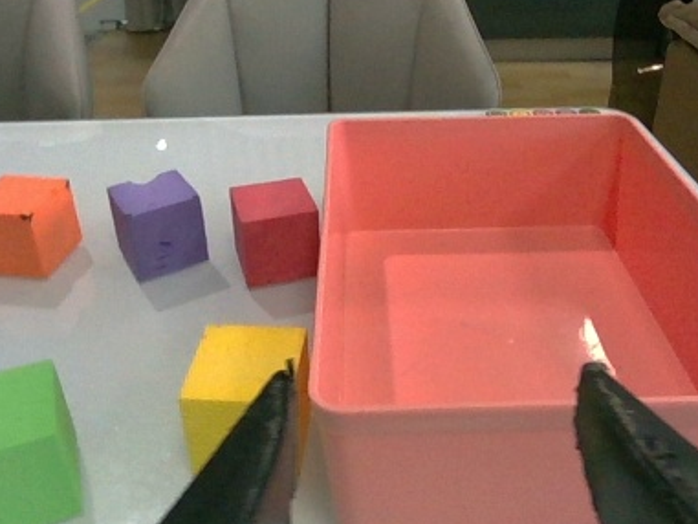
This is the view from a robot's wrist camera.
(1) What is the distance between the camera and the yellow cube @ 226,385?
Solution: 388 mm
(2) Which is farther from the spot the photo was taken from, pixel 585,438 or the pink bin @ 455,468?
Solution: The pink bin @ 455,468
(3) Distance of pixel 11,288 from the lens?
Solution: 580 mm
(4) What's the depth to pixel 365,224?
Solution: 629 mm
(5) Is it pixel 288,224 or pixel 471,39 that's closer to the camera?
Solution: Pixel 288,224
